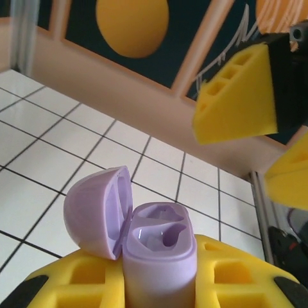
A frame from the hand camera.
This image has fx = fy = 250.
Distance from camera: which is greater, the point at 263,221 or the lid at pixel 98,208?
the point at 263,221
Is the point at 197,43 nearer than 100 cm to the camera or not?
yes
Tell me if the point at 178,115 is nearer to the camera than 100 cm.
yes
How far away from the viewer does the point at 192,47 sit?
approximately 60.7 cm
Estimate how far from the lens the point at 175,177 is.
approximately 57.4 cm
How far does the point at 70,37 lie from the point of view of this shot?
approximately 65.4 cm
How far is the point at 108,15 from where the picture was taken?
approximately 60.9 cm
So how far is the point at 192,47 from the lid at pixel 98,208?
approximately 61.7 cm
